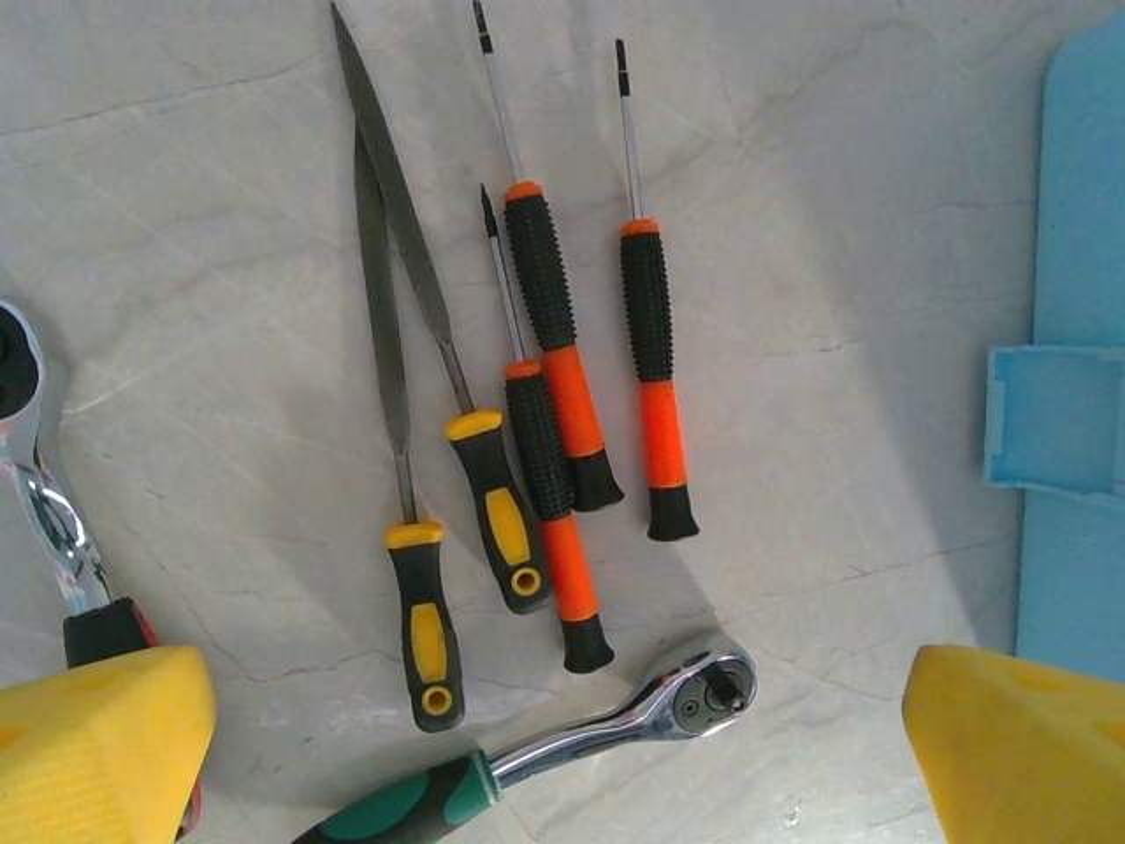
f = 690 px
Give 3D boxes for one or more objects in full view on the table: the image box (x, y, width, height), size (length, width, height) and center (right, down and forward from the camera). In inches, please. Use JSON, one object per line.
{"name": "yellow black handled file", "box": [385, 520, 79, 211], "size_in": [2.3, 0.6, 0.7], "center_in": [-1.5, 2.3, 7.8]}

